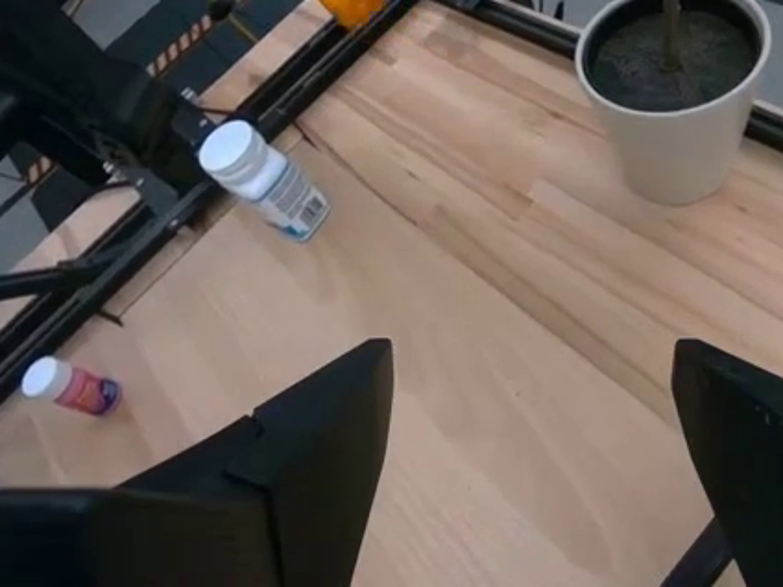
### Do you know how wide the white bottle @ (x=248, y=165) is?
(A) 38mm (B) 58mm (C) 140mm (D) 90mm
A

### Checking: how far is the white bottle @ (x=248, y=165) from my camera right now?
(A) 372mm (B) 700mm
A

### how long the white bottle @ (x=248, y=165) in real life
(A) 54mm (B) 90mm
B

